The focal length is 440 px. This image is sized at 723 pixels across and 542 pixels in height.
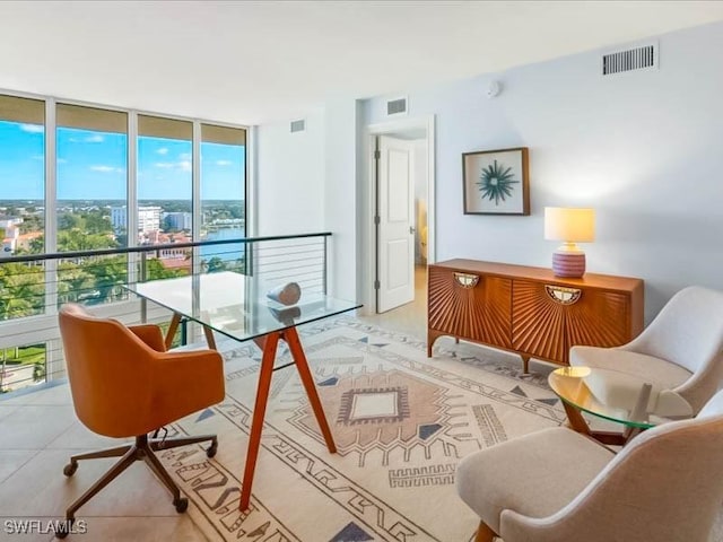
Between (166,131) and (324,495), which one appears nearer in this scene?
(324,495)

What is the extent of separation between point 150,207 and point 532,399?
5015 mm

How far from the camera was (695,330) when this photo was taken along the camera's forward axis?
7.67ft

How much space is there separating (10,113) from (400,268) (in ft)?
14.8

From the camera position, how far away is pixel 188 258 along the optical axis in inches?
234

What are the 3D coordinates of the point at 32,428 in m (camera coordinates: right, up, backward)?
(-1.91, -0.91, -2.57)

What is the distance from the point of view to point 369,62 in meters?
3.65

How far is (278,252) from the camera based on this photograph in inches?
251

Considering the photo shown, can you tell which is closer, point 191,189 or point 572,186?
point 572,186

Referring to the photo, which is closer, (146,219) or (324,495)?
(324,495)

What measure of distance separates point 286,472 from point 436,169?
3.14 meters

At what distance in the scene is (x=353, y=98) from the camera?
16.0 feet

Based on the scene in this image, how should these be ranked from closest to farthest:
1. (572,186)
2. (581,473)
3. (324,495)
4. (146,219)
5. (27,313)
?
1. (581,473)
2. (324,495)
3. (572,186)
4. (27,313)
5. (146,219)

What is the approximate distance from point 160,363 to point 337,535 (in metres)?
1.00

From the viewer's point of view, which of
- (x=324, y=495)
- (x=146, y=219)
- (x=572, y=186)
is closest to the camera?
(x=324, y=495)

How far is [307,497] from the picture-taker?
1993 mm

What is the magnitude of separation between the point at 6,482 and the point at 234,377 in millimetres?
1490

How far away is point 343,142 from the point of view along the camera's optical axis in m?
5.07

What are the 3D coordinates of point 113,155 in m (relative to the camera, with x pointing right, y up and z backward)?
(-3.00, 1.40, -5.35)

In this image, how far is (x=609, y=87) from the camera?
327 cm

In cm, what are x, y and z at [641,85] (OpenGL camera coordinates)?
(198, 131, -313)

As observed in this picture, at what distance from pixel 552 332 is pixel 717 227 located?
4.05 ft

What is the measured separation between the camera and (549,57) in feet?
11.4
